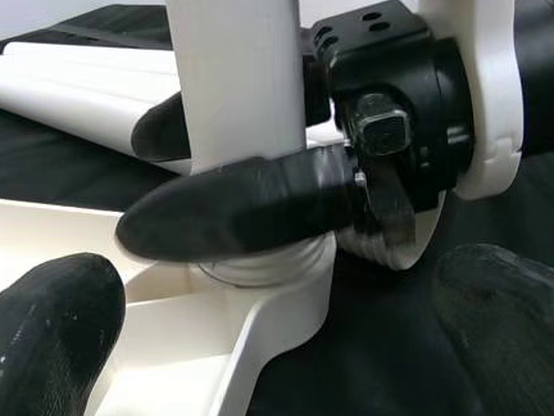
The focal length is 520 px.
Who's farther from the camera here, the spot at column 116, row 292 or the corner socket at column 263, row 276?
corner socket at column 263, row 276
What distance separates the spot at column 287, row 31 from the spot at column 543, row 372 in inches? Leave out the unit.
3.8
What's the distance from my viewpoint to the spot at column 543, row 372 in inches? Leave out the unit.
2.7
